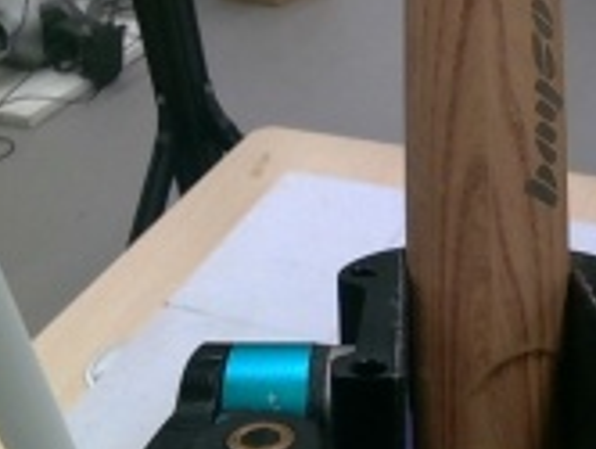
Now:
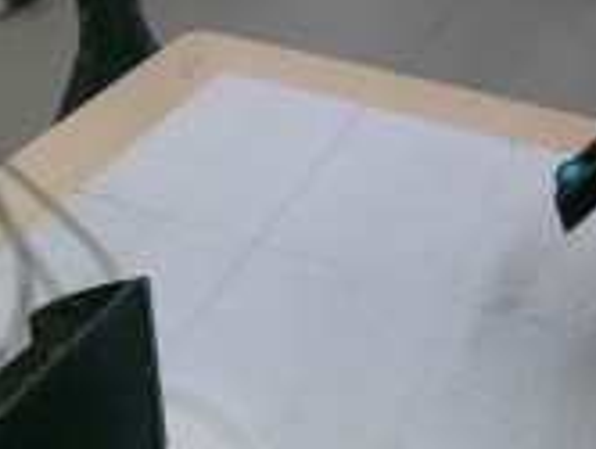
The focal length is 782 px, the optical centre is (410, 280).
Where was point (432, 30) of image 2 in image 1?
hidden
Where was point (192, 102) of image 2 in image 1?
[262, 204]
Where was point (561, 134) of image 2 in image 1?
out of view
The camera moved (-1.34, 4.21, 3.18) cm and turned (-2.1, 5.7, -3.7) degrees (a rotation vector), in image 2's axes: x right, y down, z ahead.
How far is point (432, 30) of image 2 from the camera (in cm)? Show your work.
In image 1: hidden, so can't triangulate
Estimated depth ≈ 228.6 cm
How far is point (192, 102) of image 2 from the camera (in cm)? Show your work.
In image 1: (262, 204)
Lens distortion: small
Without the rotation = (262, 204) rotated by (2.1, -5.7, 3.7) degrees = (185, 161)
Shift in y = 161 - 102 = 59 px
Pixels from centre = 161 - 280 = -119 px
Depth = (focal length * move down - pixels from centre * move ahead) / shift = (782 * 4.21 - (-119) * 3.18) / 59 = (3292.22 - (-378.42)) / 59 = 3670.64 / 59 = 62.2 cm
